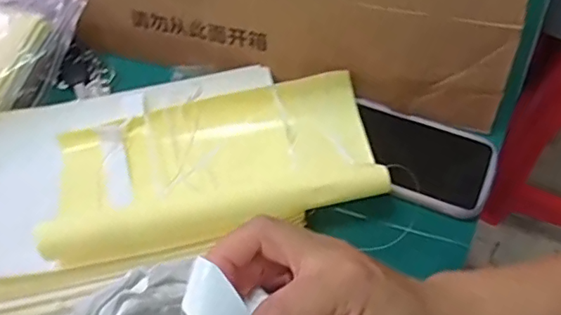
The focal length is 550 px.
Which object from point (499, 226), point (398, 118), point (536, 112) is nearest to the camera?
point (398, 118)

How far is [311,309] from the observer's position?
241 mm

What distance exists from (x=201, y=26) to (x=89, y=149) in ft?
0.520

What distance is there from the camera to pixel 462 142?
492mm

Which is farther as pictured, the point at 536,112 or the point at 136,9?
the point at 536,112

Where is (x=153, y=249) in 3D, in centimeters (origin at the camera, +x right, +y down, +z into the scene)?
(-10.1, 7.4, 43.5)

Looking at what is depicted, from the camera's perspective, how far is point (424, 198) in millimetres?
455

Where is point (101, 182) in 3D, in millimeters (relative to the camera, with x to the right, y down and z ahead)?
(-160, 22, 489)

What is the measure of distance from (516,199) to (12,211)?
1000 mm

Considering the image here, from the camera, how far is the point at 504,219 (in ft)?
4.005

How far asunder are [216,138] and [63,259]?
160mm

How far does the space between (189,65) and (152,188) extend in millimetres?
157

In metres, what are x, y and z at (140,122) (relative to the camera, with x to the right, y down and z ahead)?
(-0.129, -0.032, 0.505)

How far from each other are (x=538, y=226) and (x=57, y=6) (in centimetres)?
106.9

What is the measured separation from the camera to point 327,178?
1.478 feet

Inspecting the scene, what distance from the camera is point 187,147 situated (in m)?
0.486

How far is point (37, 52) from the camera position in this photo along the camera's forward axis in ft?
1.769

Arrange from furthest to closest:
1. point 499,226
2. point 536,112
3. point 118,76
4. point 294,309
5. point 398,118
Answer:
point 499,226 > point 536,112 > point 118,76 > point 398,118 > point 294,309

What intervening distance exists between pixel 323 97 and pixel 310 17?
72 millimetres

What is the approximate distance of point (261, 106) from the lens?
0.496 meters

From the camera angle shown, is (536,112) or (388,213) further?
(536,112)

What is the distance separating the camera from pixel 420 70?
1.589ft
